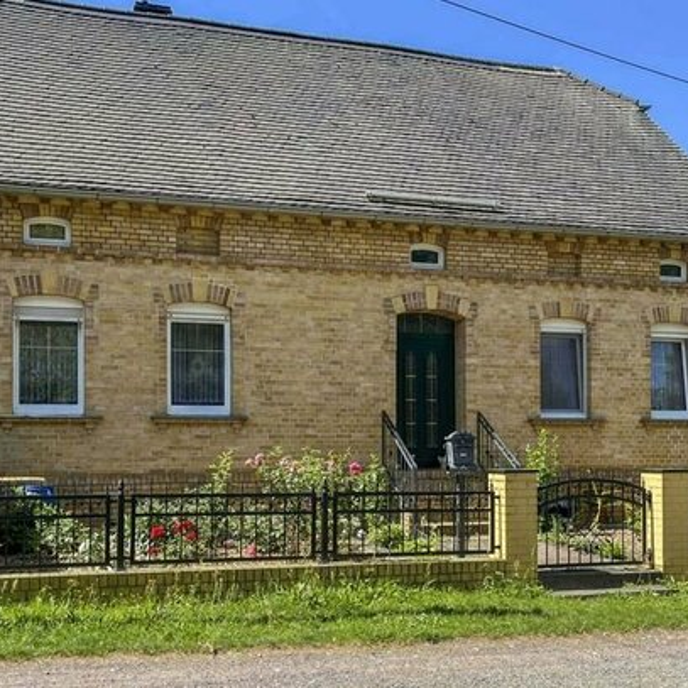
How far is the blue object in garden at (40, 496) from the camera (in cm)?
1338.3
